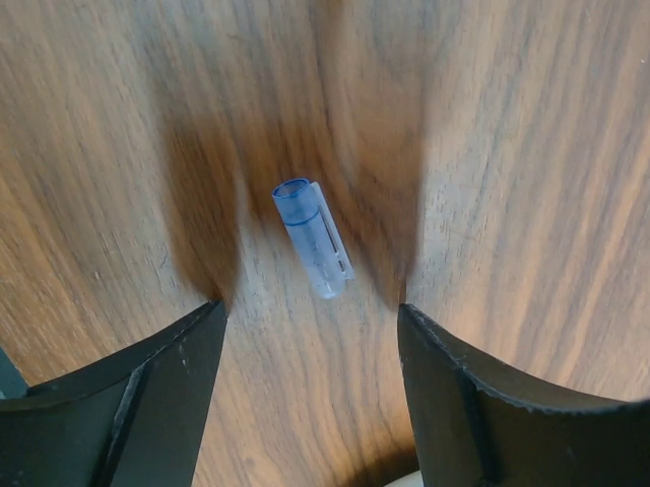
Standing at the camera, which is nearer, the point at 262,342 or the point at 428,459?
the point at 428,459

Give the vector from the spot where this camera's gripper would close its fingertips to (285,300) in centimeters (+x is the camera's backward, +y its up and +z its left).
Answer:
(-0.1, 0.4, 0.9)

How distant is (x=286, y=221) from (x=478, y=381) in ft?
0.238

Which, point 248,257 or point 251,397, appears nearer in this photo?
point 248,257

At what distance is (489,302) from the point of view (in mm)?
156

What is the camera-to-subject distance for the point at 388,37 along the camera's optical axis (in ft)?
0.348

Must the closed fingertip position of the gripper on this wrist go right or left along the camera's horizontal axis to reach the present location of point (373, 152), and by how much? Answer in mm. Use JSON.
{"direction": "right", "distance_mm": 21}

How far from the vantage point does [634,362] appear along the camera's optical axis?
0.180m

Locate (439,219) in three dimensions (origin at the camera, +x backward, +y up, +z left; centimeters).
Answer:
(-13.6, 0.9, -3.7)

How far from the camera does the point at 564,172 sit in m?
0.130

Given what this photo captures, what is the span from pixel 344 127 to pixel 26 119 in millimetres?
91

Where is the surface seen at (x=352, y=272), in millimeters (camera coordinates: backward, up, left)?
(-144, -9, -8)

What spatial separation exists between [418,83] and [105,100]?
8.9 cm

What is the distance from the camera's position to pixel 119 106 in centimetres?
11.1

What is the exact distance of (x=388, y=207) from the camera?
0.132m

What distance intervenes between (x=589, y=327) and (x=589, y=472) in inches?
5.65

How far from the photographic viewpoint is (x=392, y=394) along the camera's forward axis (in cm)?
18.1

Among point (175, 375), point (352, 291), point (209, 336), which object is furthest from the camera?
point (352, 291)

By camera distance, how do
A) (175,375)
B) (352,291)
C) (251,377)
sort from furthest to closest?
(251,377)
(352,291)
(175,375)

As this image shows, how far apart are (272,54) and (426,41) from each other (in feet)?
0.138

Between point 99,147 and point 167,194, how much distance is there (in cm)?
2.3

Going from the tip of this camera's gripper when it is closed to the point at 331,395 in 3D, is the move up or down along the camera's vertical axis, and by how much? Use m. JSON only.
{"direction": "down", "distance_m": 0.043}

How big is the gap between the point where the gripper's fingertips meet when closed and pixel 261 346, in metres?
0.029

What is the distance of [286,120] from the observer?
4.55 inches

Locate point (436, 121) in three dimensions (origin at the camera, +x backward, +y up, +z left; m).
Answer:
(-0.119, 0.038, -0.031)

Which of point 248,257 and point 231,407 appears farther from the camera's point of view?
point 231,407

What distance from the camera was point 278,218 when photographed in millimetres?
132
